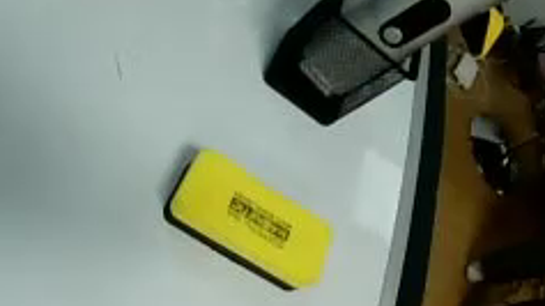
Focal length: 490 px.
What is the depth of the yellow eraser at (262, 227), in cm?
32.5
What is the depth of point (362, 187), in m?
0.393
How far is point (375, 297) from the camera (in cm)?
36.1
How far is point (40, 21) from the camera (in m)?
0.316
